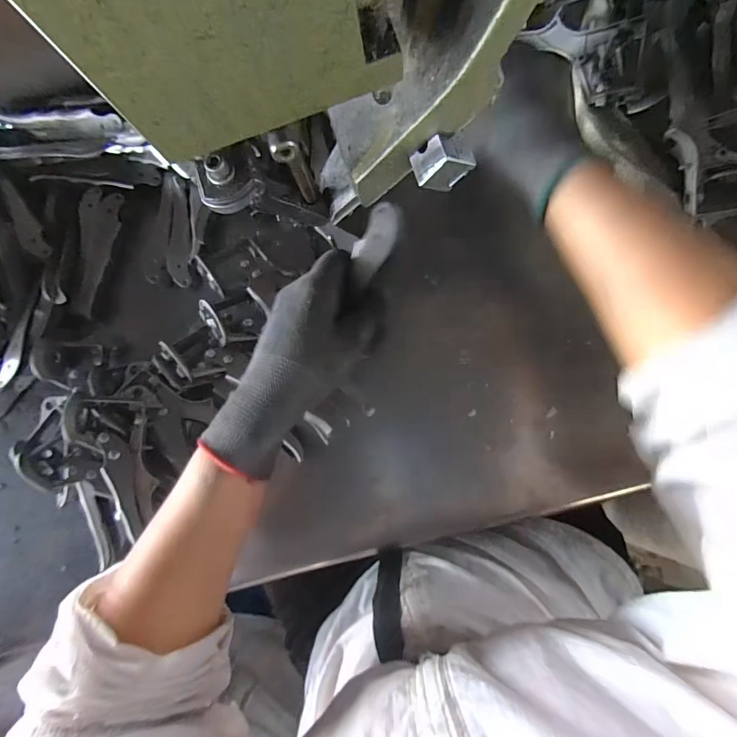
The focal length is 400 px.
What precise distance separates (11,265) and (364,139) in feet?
1.309

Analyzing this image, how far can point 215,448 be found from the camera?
0.226 m

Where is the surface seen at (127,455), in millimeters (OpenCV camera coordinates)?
(-205, 74, 339)

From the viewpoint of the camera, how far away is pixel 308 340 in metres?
0.240

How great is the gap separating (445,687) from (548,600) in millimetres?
157

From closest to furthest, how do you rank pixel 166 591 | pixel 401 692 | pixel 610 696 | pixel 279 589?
pixel 610 696 → pixel 401 692 → pixel 166 591 → pixel 279 589

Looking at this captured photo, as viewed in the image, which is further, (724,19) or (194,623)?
(724,19)

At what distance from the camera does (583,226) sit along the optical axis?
0.817 feet

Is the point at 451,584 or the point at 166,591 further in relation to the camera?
the point at 451,584

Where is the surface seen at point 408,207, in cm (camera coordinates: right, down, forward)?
(4.5, -18.0, 44.4)

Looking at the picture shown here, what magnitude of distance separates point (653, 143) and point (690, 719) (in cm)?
41.5

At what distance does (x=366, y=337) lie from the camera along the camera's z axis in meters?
0.264

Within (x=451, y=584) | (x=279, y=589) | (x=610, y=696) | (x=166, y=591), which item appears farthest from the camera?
(x=279, y=589)

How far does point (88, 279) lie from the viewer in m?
0.397

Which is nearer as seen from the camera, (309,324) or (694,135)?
(309,324)

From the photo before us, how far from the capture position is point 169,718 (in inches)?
8.64

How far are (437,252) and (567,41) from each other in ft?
0.697

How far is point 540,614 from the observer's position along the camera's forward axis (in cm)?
28.8

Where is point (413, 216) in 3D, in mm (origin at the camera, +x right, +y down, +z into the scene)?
(51, -172, 451)

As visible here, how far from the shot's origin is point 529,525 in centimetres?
40.1

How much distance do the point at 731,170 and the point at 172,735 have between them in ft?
1.804

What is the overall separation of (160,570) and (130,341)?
27.2 cm

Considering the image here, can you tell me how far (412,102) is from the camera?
168 mm
